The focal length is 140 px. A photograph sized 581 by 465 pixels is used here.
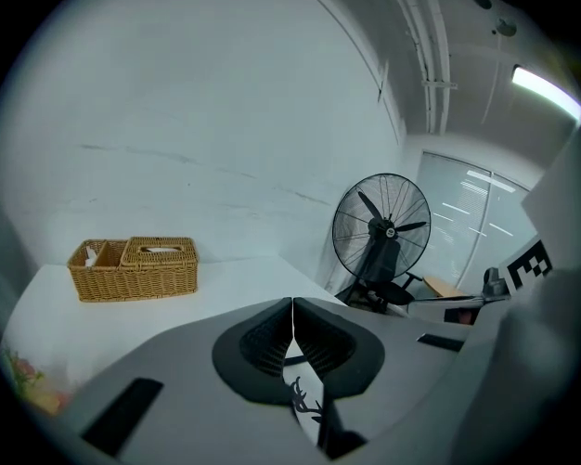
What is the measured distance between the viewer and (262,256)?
59.4 cm

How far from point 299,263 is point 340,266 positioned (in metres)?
0.671

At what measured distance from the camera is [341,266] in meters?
1.302

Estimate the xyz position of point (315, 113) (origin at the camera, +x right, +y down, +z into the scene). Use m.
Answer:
(0.103, -0.490, 0.468)

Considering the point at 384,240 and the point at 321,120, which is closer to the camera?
the point at 321,120

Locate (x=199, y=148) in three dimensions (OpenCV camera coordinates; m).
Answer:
(-0.241, -0.220, 0.296)

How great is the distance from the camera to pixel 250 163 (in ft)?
1.334

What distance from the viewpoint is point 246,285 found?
39.7cm

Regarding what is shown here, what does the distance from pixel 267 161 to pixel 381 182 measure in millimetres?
749

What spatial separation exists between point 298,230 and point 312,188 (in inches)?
8.33

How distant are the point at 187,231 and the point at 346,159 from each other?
838 millimetres

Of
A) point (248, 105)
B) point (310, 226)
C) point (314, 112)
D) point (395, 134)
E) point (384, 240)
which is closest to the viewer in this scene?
point (248, 105)

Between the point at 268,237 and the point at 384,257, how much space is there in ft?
2.811

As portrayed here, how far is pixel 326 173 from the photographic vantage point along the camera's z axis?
0.655 metres

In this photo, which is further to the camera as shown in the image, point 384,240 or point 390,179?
point 384,240

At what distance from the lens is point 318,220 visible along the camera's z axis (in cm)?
76.1

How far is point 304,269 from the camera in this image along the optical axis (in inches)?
34.31

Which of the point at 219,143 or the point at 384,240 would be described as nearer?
the point at 219,143

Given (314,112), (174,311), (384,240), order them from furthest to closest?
(384,240)
(314,112)
(174,311)

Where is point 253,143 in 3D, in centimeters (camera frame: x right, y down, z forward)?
(-11.4, -27.8, 38.4)

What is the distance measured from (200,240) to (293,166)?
0.431m

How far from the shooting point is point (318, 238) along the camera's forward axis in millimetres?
835

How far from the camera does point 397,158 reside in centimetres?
141.6
